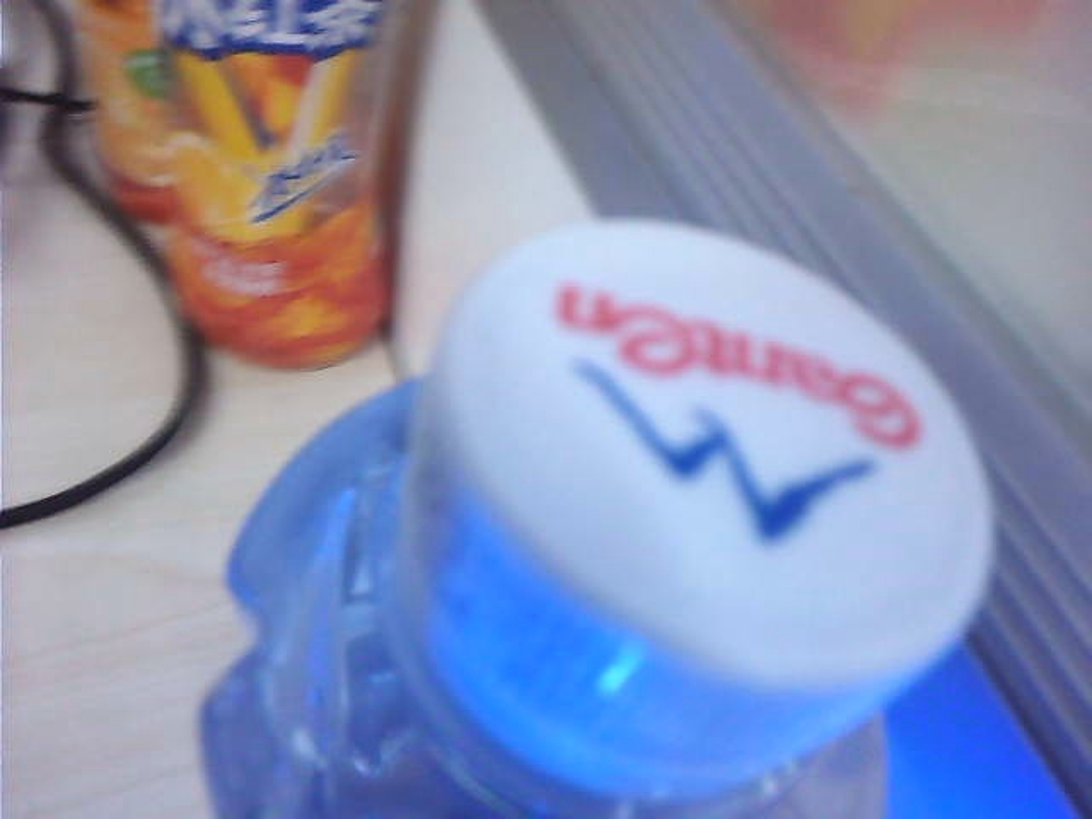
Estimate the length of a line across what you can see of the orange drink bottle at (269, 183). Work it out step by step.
Real size ≈ 5.3 cm
Edges: (174, 183), (374, 183)
Size in pixels = 374 − 174 = 200 px
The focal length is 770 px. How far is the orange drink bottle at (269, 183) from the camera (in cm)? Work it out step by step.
Depth = focal length × real size / size in pixels = 770 × 5.3 / 200 = 20.4 cm
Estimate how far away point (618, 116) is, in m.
0.13
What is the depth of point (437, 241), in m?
0.22
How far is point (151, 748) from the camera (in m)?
0.19
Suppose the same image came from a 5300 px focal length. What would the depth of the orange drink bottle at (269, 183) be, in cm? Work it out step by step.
Depth = focal length × real size / size in pixels = 5300 × 5.3 / 200 = 140.4 cm
